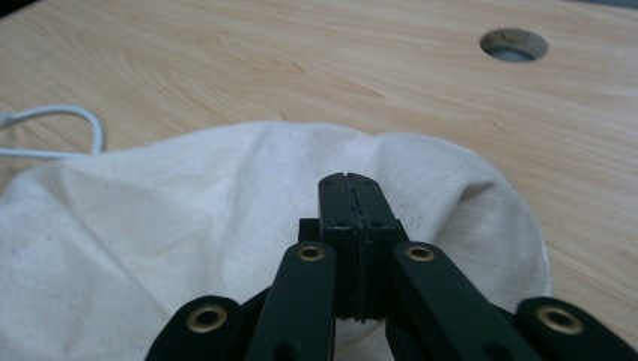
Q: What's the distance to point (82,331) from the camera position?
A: About 132 mm.
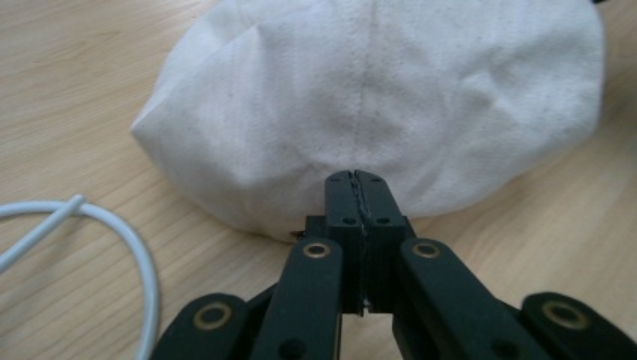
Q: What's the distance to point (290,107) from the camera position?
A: About 117 mm.
